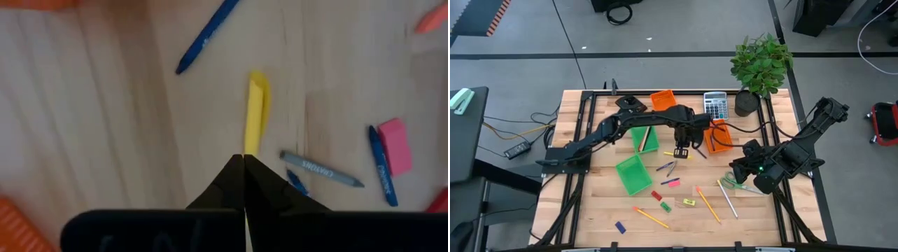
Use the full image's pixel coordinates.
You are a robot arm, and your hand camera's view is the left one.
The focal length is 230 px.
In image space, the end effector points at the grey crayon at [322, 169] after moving down.
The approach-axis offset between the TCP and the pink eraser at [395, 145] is 3 inches.
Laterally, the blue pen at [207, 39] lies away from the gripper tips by 1 inch to the left.
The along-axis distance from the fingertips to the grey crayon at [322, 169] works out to 3 inches.
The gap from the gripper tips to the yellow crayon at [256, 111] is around 3 inches.
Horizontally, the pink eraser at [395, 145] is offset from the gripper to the right.
